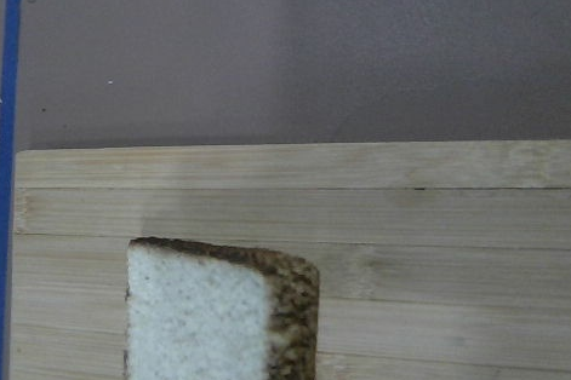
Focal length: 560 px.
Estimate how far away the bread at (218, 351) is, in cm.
16.6
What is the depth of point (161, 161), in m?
0.263
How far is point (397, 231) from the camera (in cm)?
22.9
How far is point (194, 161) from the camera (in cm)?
25.8
